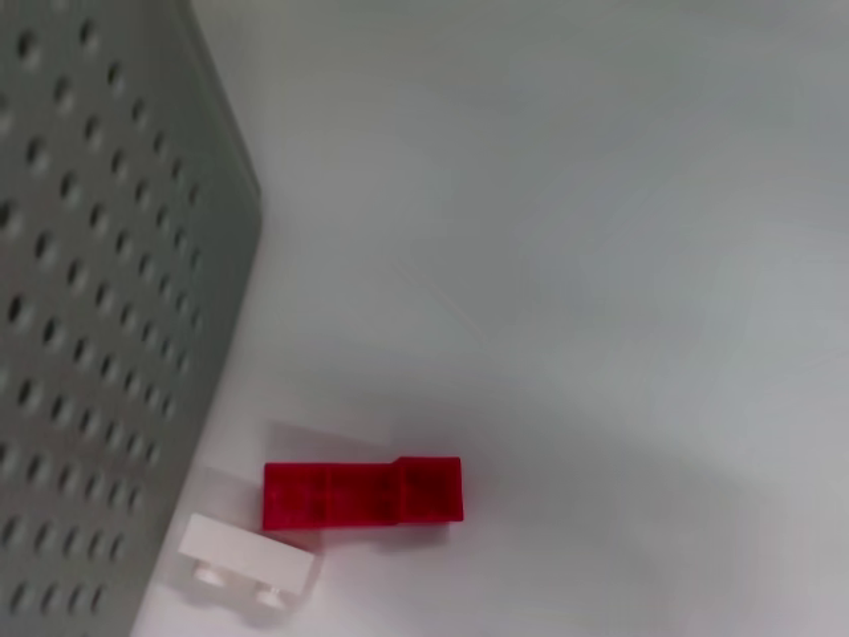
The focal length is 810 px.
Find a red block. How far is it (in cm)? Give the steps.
Location: (362, 494)
Endpoints: (263, 497), (462, 490)
Size in pixels = √((462 − 263)² + (497 − 490)²) = 199 px
Real size ≈ 4.7 cm
Depth = focal length × real size / size in pixels = 810 × 4.7 / 199 = 19.1 cm
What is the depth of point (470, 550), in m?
0.197
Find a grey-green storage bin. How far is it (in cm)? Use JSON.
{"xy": [106, 332], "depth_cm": 14.3}
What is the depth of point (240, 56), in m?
0.245
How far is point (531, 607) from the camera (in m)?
0.193
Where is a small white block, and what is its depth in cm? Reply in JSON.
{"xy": [248, 567], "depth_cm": 18.5}
